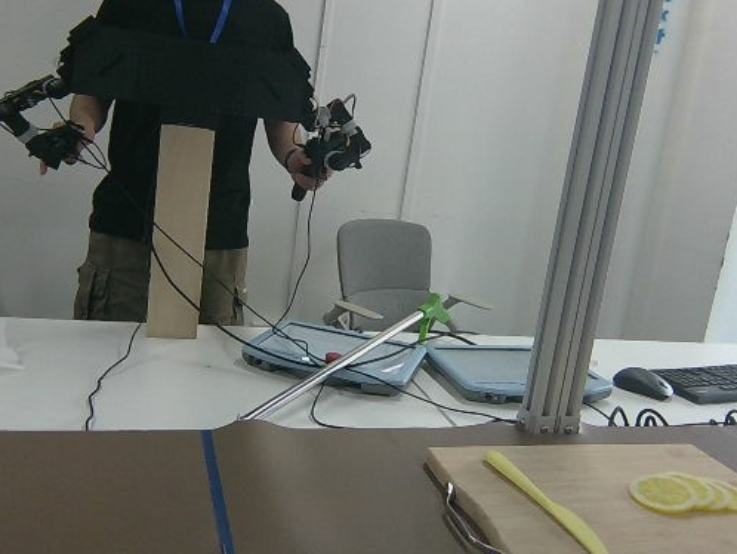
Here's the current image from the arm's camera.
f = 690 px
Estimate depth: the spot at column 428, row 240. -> ~2.54 m
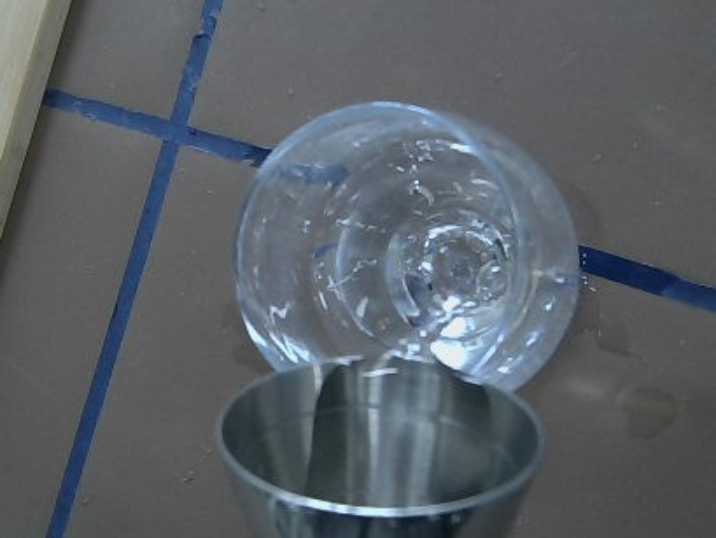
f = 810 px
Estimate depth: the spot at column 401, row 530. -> ~0.16 m
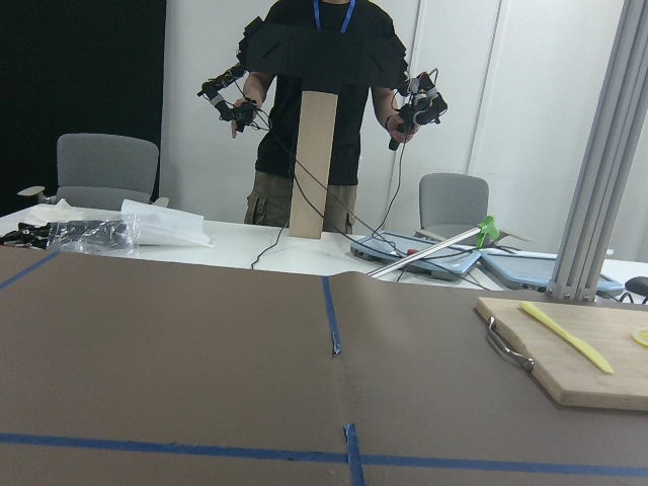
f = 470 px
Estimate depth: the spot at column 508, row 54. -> ~2.52 m
